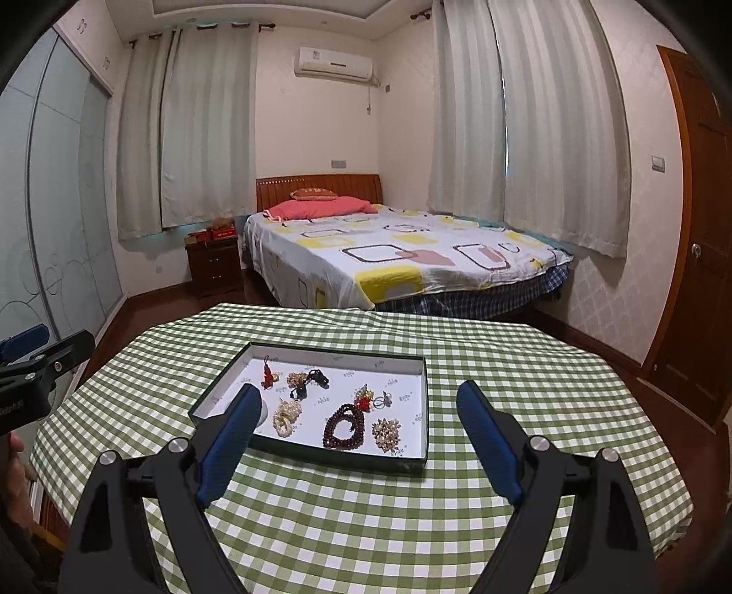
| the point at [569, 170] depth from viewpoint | 1.09 meters |
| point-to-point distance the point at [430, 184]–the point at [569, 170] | 1.27 meters |
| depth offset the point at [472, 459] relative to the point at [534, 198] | -1.09 meters |
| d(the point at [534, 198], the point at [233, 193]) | 2.40 meters |
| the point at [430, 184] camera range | 2.17 meters |
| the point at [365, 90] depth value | 2.41 meters |
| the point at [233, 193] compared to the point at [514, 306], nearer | The point at [514, 306] |
